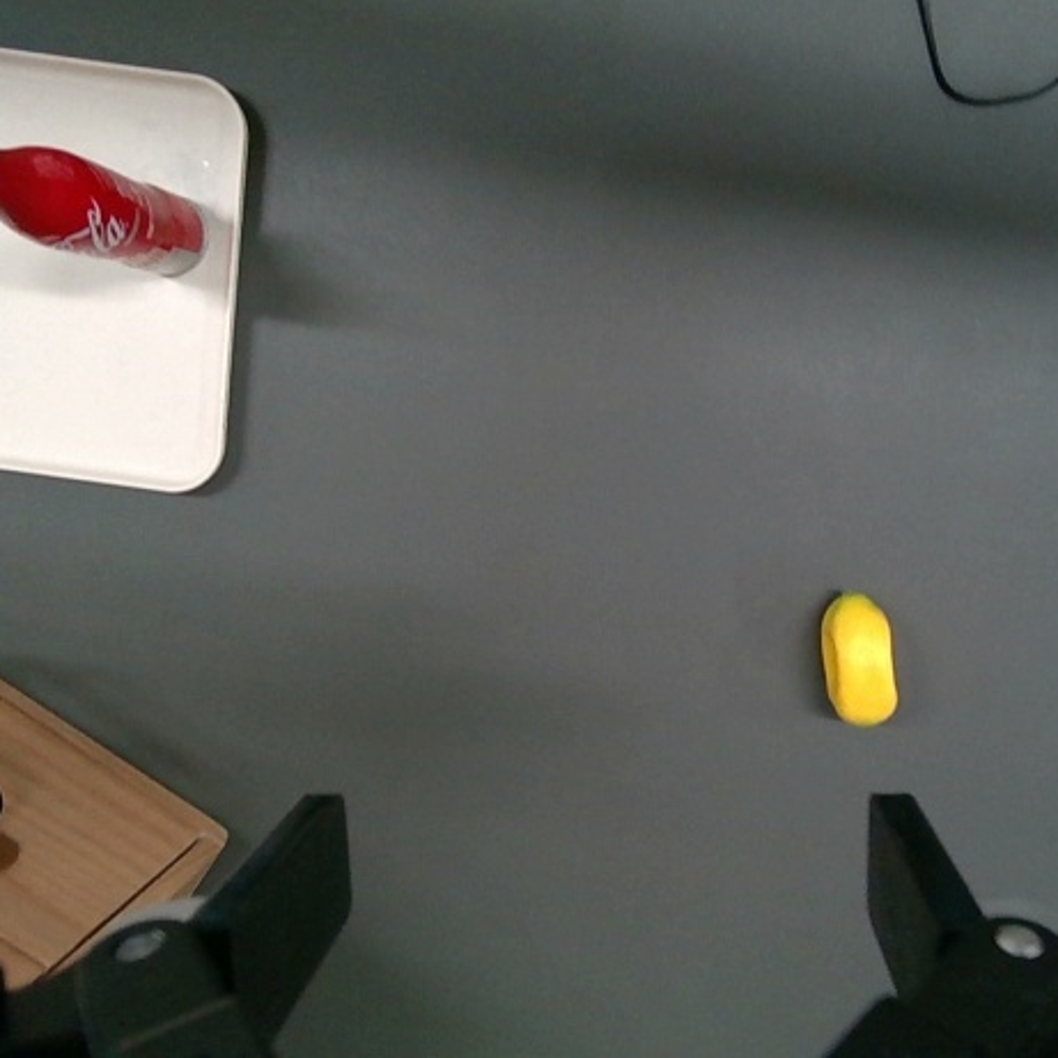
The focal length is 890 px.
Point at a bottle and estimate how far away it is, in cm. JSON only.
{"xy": [58, 198], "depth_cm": 44.2}
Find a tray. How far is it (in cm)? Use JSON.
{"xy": [58, 363], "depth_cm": 57.9}
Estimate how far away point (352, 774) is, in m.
0.613
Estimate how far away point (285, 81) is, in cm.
55.6
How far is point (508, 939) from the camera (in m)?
0.629
